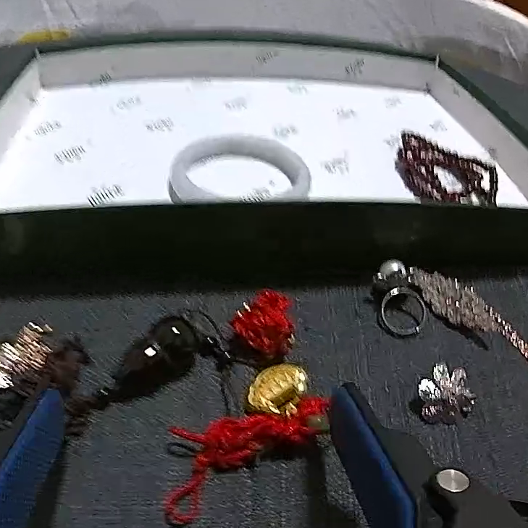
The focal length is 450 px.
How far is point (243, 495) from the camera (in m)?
0.12
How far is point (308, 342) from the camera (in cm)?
15.6
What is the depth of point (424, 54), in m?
0.30
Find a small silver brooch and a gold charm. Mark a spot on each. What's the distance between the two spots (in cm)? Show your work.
Small silver brooch: pixel (445, 397), depth: about 12.8 cm
Gold charm: pixel (276, 390), depth: about 13.3 cm
Difference in the image plane: about 5.8 cm
Depth difference = 13.3 - 12.8 = 0.5 cm
Total distance = sqrt(difference in the image plane^2 + depth difference^2) = sqrt(5.8^2 + 0.5^2) = 5.8 cm
